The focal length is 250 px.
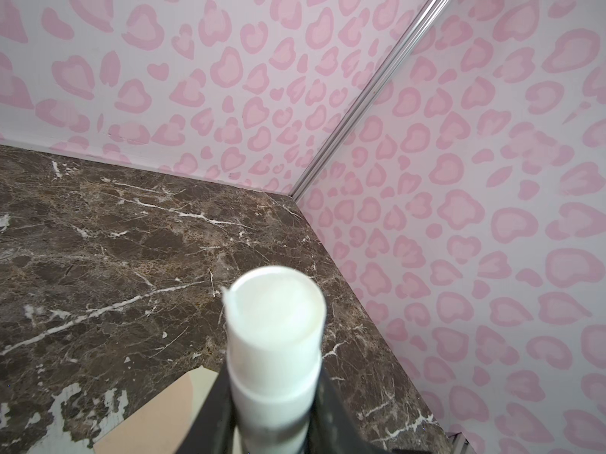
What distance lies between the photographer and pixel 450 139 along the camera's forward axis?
0.657 metres

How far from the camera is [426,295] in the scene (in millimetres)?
675

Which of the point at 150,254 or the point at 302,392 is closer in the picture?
the point at 302,392

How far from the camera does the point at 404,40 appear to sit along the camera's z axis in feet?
2.289

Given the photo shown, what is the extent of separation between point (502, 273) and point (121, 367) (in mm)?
707

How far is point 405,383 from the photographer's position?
1.971 ft

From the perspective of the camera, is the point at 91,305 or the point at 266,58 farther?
the point at 266,58

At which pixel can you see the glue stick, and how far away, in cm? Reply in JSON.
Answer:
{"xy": [274, 314], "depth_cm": 5.6}

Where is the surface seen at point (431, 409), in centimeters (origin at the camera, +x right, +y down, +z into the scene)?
(30.1, 40.8, 65.5)

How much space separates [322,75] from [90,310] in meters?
0.659

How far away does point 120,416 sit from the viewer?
0.821 ft

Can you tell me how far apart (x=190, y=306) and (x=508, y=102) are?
0.737 meters

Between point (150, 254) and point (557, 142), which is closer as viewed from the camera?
point (150, 254)

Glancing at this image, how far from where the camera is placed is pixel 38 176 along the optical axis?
35.2 cm

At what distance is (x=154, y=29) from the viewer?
0.397m

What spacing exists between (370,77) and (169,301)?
73.8 centimetres

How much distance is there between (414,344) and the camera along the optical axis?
2.253ft

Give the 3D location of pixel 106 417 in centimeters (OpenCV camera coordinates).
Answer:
(-20.6, 18.8, 24.2)
